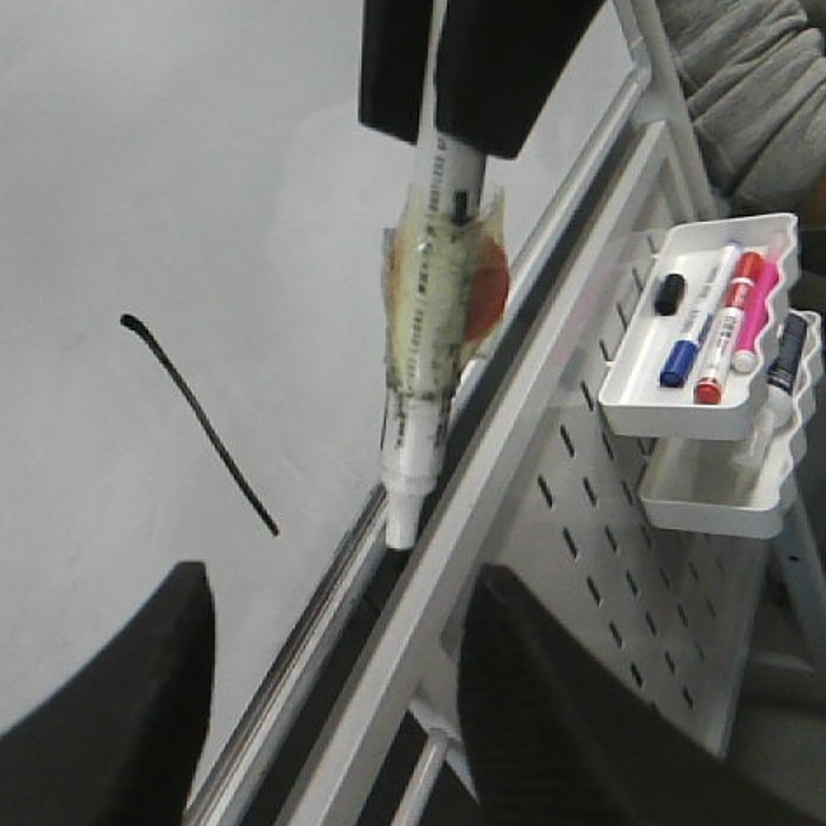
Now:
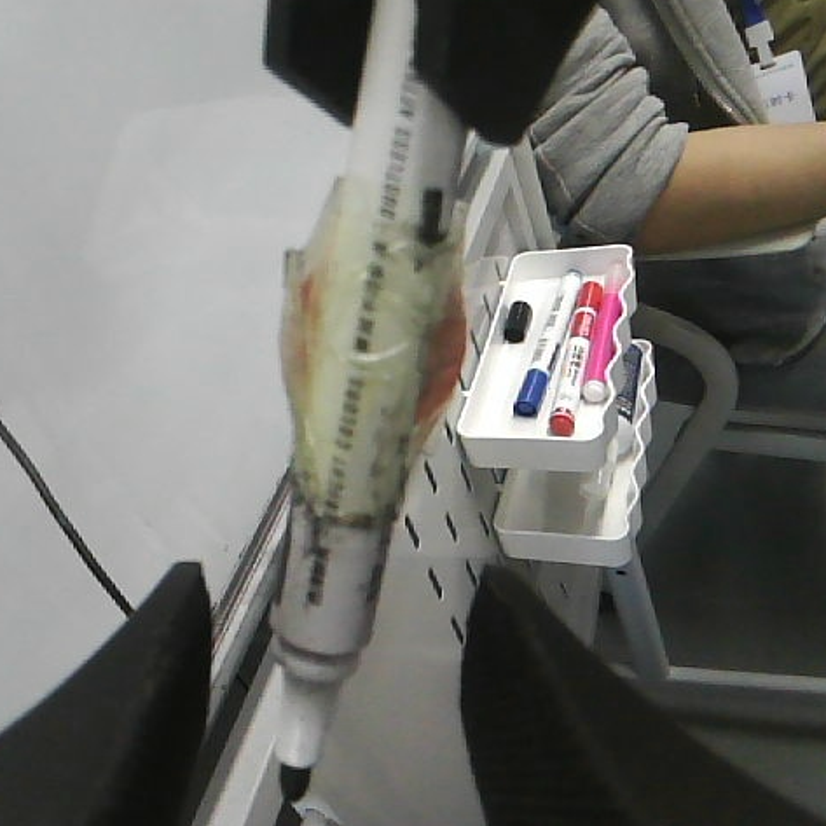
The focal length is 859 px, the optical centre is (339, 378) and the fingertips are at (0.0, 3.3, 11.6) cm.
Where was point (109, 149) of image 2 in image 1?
[274, 145]
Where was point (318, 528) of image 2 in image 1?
[401, 401]
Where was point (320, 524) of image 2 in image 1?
[402, 399]
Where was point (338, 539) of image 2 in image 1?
[413, 407]
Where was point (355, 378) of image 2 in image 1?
[418, 309]
